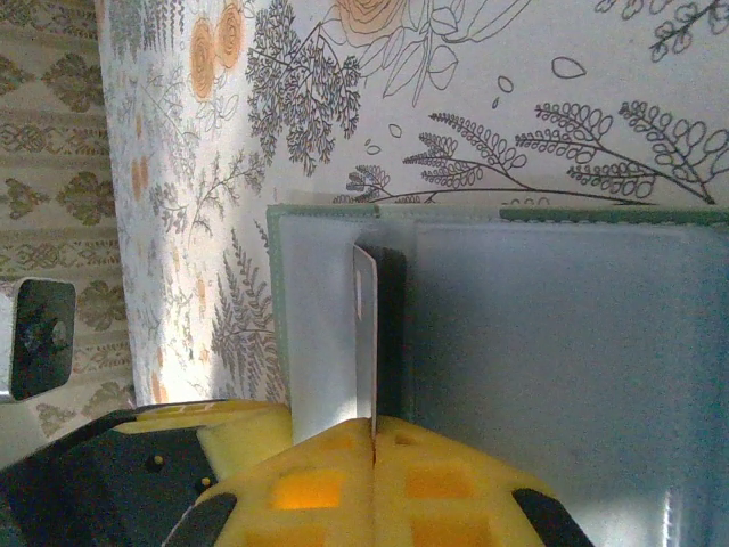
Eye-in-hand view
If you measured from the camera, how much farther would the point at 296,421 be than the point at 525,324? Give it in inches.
3.3 in
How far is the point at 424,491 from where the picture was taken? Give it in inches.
2.7 in
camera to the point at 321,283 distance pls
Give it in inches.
5.8 in
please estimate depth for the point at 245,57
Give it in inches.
7.4 in
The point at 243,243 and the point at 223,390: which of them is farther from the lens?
the point at 223,390
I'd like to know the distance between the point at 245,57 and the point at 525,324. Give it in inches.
6.5 in
